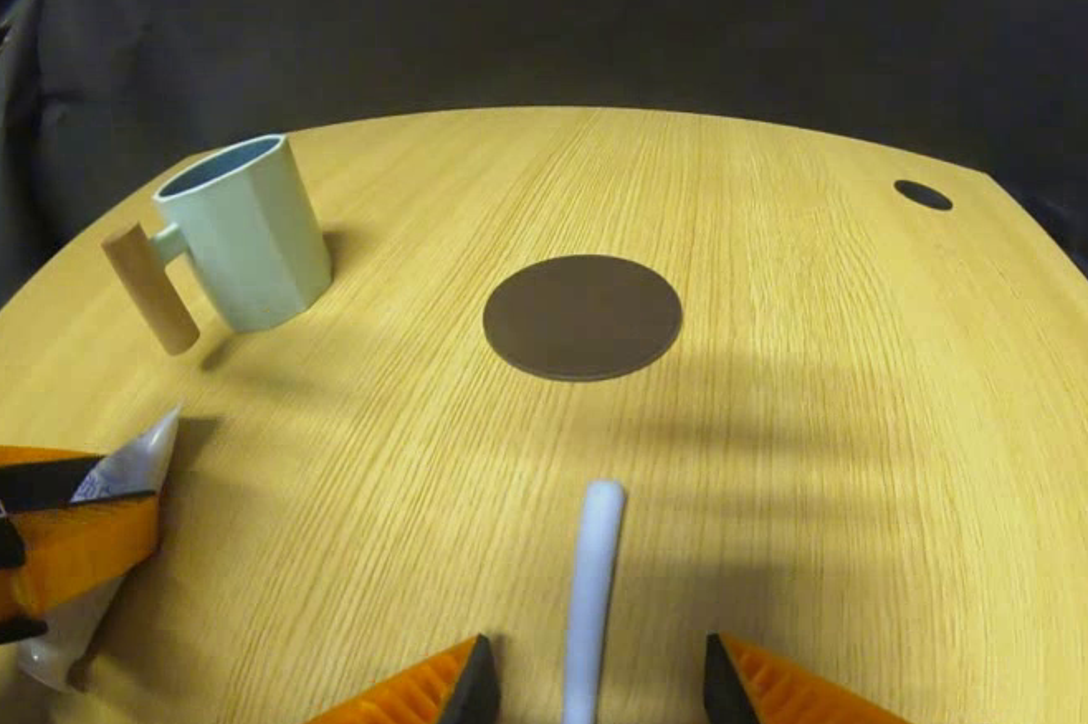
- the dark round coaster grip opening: 9.0 centimeters.
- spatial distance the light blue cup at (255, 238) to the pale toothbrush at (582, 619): 23.0 centimeters.
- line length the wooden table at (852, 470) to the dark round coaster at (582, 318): 13.6 centimeters.
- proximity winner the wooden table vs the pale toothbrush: The pale toothbrush.
